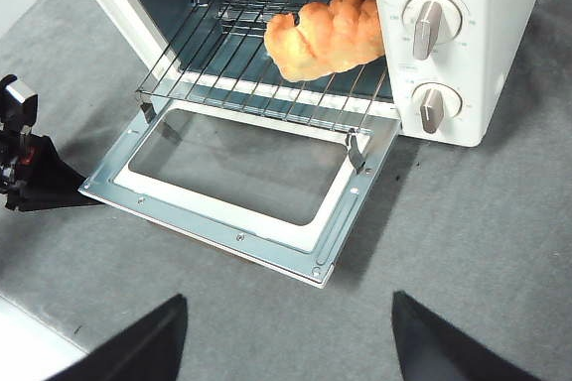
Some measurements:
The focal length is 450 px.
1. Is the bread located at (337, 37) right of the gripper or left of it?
right
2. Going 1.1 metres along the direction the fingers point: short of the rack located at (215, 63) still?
no
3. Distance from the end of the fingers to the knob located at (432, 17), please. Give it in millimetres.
214 millimetres
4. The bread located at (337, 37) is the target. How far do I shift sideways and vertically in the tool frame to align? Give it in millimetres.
right 39 millimetres, up 64 millimetres
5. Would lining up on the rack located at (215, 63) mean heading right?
no
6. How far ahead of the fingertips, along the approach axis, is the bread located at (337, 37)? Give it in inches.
10.7 inches
